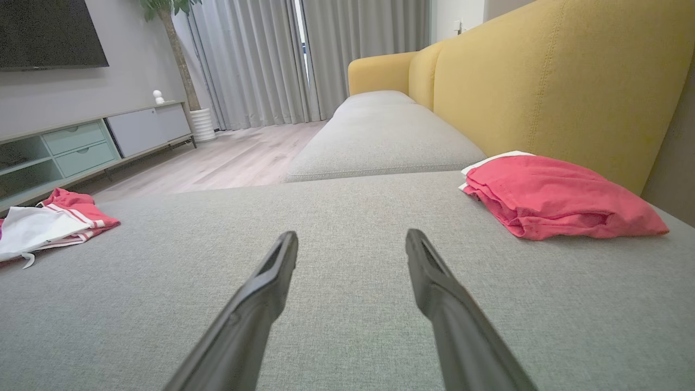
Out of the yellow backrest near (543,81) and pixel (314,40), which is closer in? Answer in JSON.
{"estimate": "yellow backrest near (543,81)"}
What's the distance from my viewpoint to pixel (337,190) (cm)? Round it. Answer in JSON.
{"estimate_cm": 43}
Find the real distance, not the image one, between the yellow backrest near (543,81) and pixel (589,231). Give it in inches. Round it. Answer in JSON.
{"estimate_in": 16}
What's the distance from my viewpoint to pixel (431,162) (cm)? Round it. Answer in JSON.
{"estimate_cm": 65}
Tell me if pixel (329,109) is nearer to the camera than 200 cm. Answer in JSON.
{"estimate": false}
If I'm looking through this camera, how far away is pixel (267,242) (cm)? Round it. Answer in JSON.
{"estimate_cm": 31}
